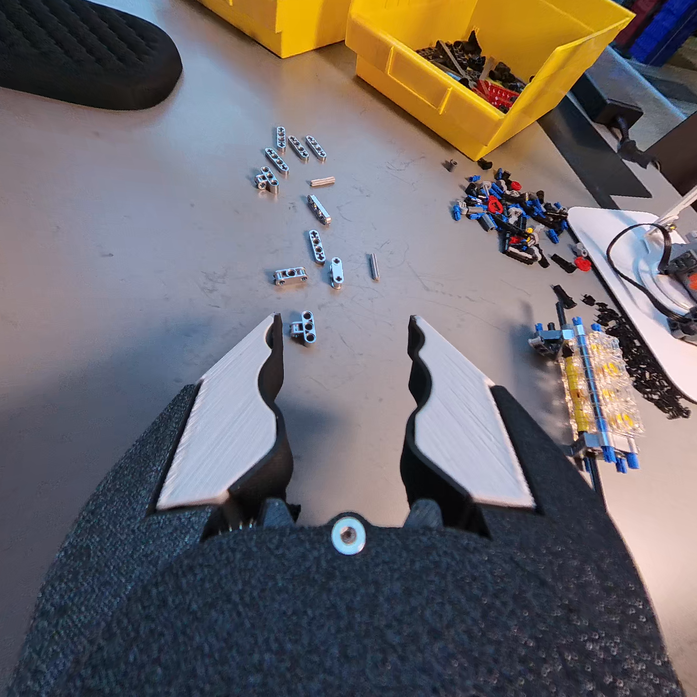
Check whether the distance from the camera to the spot at pixel (x=216, y=418) is below 20 centimeters. Yes or no?
Yes

From the spot at pixel (x=114, y=112), how far is the spot at pixel (x=457, y=382)? Use a full sentence.
The actual distance between the spot at pixel (x=114, y=112) and the spot at pixel (x=457, y=382) is close to 34.1 centimeters.

From the spot at pixel (x=407, y=440), how far is the spot at pixel (x=405, y=583)? Use a full sentence.
From the spot at pixel (x=407, y=440) to the spot at pixel (x=405, y=583) it is 3.5 centimeters.

is the spot at pixel (x=695, y=212) behind the spot at pixel (x=228, y=486) depth-wise
Yes or no?
Yes

The spot at pixel (x=405, y=583) closer than the spot at pixel (x=457, y=382)? Yes or no?
Yes

Which of the spot at pixel (x=407, y=440) and the spot at pixel (x=114, y=112) is the camera farther from? Use a full sentence.
When the spot at pixel (x=407, y=440) and the spot at pixel (x=114, y=112) are compared by camera distance, the farther is the spot at pixel (x=114, y=112).

distance from the spot at pixel (x=216, y=418) to the spot at pixel (x=695, y=212)? Use a full sentence.
The spot at pixel (x=216, y=418) and the spot at pixel (x=695, y=212) sit about 62.8 centimeters from each other.

